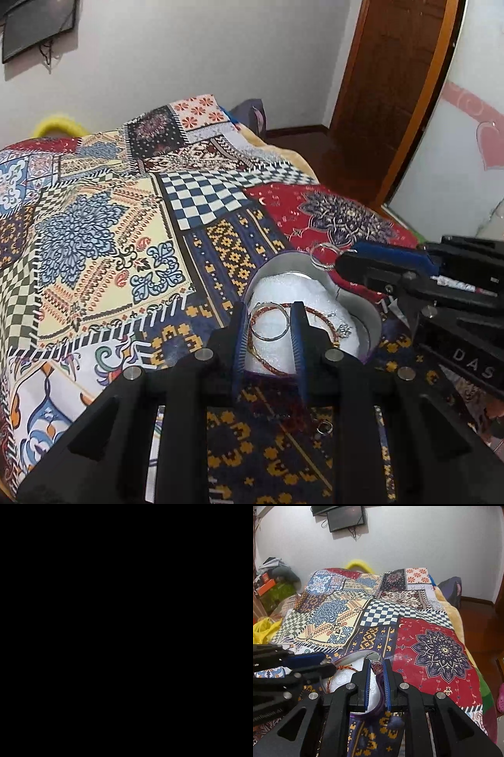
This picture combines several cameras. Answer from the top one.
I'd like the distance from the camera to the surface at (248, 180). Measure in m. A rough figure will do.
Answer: 0.32 metres
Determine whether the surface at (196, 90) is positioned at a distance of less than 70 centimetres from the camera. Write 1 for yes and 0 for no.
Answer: 0
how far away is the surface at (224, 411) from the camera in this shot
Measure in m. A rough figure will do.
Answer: 0.13 metres
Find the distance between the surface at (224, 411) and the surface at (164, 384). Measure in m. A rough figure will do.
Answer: 0.09 metres
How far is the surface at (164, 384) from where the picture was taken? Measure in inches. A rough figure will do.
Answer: 3 inches
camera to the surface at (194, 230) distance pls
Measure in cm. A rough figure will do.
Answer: 24 centimetres
